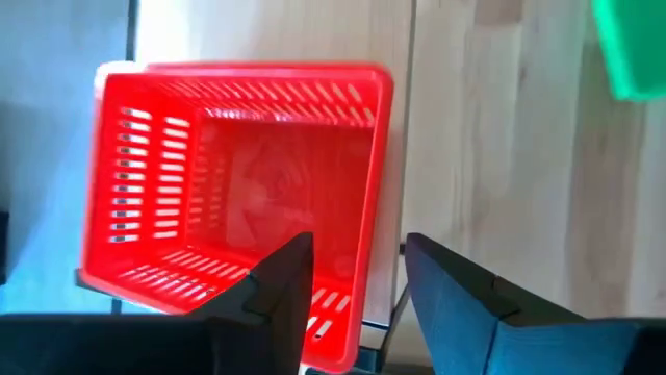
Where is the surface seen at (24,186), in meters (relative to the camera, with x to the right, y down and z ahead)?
(-1.850, -0.022, 1.984)

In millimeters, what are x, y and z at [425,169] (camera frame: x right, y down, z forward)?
(82, -20, 310)

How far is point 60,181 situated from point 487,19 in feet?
7.57

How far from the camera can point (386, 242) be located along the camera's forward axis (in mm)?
173

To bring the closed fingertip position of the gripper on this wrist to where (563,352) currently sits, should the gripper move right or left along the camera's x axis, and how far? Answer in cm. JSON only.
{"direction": "right", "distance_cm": 2.1}

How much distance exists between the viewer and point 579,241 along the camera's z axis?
26.6cm

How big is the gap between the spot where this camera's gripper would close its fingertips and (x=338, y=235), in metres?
0.07

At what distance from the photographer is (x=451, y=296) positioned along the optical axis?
0.249ft

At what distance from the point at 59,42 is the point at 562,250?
252.2 cm

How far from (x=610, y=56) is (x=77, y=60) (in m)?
2.34

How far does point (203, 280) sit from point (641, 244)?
1.020 ft

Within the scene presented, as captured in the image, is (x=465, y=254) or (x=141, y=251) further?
(x=465, y=254)

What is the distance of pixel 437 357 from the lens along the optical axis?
0.08 m

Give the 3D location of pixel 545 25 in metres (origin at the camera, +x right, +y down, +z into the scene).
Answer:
(0.174, -0.137, 0.276)

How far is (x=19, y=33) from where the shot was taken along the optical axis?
2007 mm

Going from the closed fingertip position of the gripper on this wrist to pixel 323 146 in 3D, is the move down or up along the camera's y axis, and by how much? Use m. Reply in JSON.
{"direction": "up", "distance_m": 0.044}

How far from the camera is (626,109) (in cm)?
25.6

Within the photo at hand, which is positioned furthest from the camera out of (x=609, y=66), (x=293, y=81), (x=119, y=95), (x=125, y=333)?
(x=609, y=66)

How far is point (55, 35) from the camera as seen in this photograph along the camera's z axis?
1.89 meters

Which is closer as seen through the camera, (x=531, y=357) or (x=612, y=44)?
(x=531, y=357)

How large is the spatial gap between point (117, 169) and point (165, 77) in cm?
5.9

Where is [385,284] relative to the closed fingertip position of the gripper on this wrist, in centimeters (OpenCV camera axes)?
(1.6, 2.9, 6.3)

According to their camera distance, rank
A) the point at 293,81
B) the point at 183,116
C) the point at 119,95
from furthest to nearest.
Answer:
the point at 183,116, the point at 119,95, the point at 293,81

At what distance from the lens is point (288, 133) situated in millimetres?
194

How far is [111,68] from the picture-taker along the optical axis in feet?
0.57

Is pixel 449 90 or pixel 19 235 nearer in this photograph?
pixel 449 90

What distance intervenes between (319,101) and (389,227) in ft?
0.23
